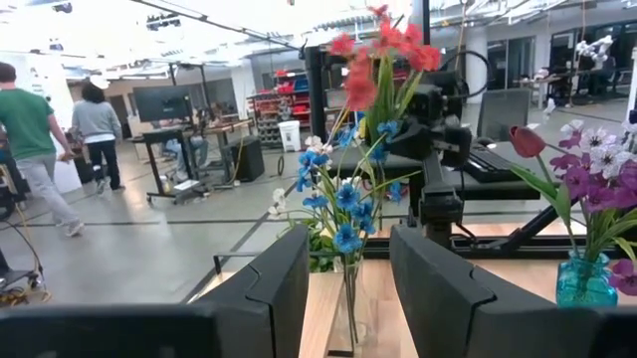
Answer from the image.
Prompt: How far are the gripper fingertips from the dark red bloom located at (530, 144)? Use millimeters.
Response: 411 mm

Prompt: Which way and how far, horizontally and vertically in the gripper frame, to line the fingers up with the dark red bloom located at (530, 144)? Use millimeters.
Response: right by 261 mm, down by 42 mm

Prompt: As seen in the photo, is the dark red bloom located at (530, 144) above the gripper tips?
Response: yes

